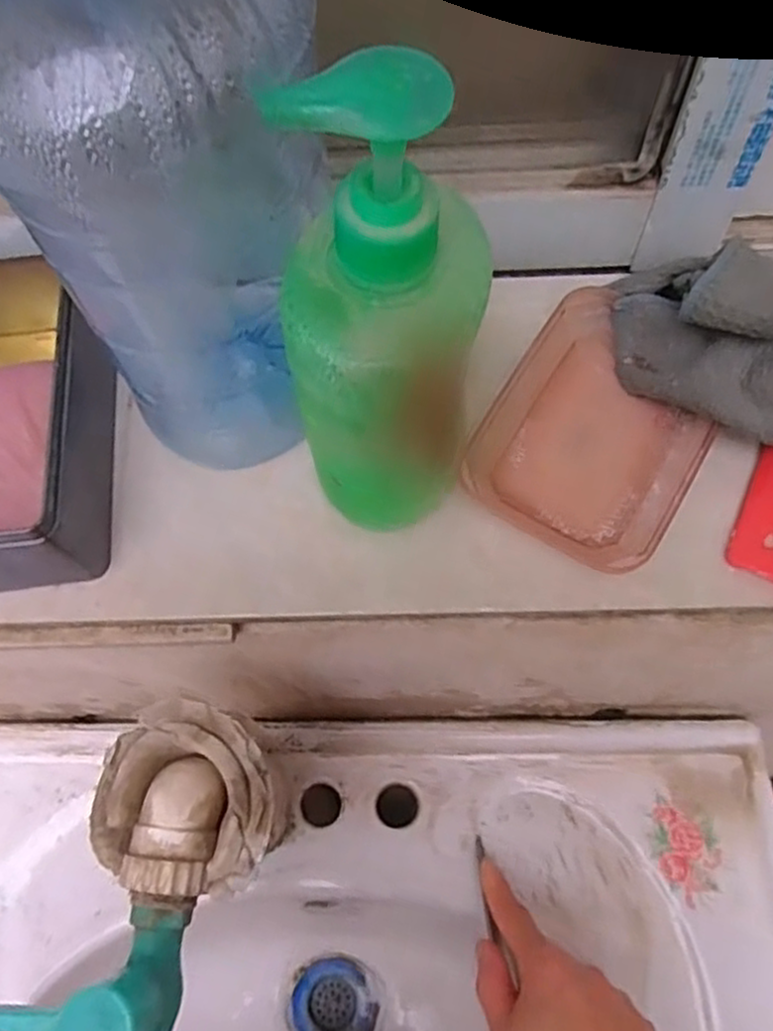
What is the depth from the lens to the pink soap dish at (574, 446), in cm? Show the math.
Edge pixels: (610, 287), (482, 505)
Actual size parallel to the image plane: about 11.5 cm
Apparent size = sqrt((610 - 482)^2 + (505 - 287)^2) = 253 px
Focal length: about 730 px
Distance = focal length * actual size / apparent size = 730 * 11.5 / 253 = 33.2 cm
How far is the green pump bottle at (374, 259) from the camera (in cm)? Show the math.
Edge pixels: (362, 48), (411, 525)
Actual size parallel to the image plane: about 16.4 cm
Apparent size = sqrt((411 - 362)^2 + (525 - 48)^2) = 480 px
Distance = focal length * actual size / apparent size = 730 * 16.4 / 480 = 24.9 cm
